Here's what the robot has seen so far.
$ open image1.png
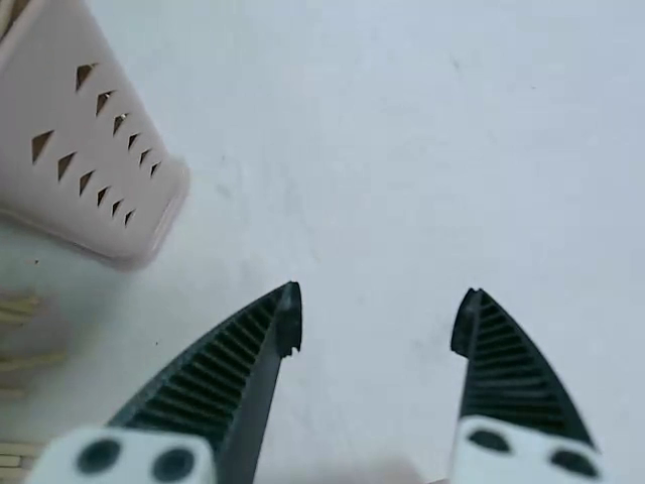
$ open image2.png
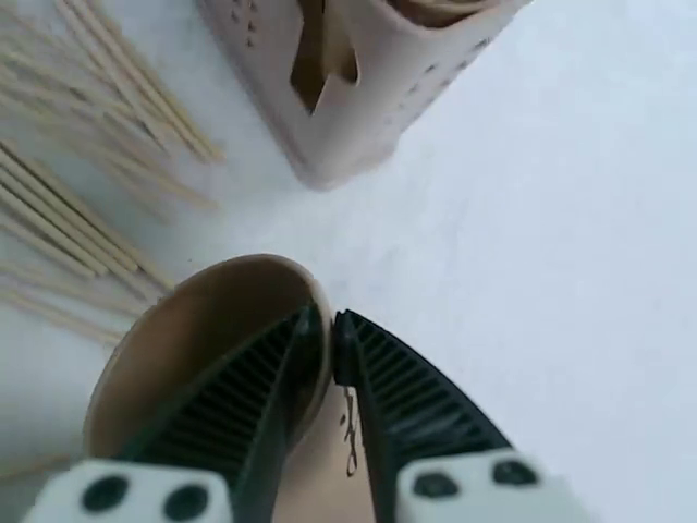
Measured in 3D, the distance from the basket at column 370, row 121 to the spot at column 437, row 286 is 13 centimeters.
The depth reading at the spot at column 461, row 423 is 9 centimeters.
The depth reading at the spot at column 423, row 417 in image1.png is 25 centimeters.
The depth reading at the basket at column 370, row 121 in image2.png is 22 centimeters.
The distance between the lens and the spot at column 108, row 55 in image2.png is 27 centimeters.
